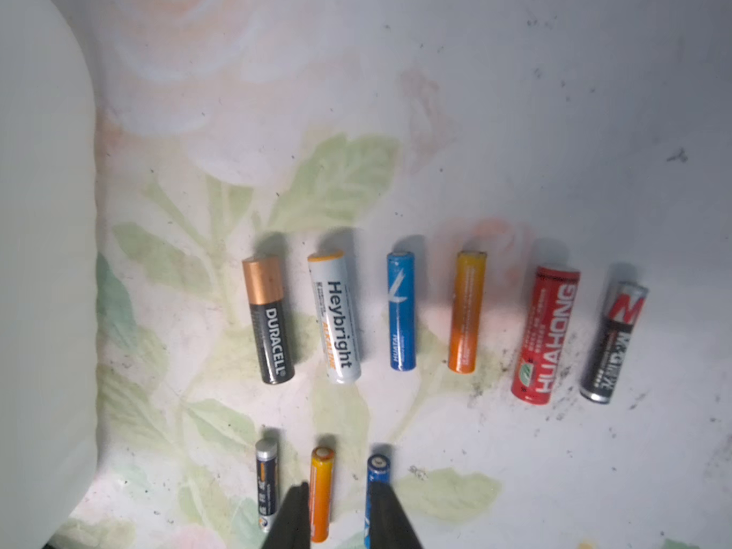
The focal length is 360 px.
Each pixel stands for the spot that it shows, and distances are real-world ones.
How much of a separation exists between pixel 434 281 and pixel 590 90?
0.251ft

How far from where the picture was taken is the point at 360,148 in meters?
0.135

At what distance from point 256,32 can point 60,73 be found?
6.8 centimetres

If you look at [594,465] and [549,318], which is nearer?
[549,318]

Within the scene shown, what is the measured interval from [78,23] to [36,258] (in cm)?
8.4

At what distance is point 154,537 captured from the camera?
0.178 meters

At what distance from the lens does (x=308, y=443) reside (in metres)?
0.162

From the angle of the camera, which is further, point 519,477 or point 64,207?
point 519,477

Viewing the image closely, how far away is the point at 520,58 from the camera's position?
12.8cm

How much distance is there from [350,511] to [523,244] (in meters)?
0.136

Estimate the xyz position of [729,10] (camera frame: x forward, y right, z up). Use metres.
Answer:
(0.125, 0.109, 0.074)

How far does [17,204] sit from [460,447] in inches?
7.16

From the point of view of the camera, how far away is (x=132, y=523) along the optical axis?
17.6 cm

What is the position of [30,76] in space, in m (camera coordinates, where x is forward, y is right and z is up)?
(0.101, -0.101, 0.056)

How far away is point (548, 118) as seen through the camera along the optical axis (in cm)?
13.2

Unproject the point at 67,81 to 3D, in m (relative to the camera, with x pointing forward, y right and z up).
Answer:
(0.118, -0.104, 0.063)

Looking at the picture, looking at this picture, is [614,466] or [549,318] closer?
[549,318]

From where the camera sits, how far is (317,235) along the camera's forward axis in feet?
0.463

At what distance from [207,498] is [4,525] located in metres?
0.082

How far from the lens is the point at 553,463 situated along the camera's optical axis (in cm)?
16.1

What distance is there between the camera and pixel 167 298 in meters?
0.148
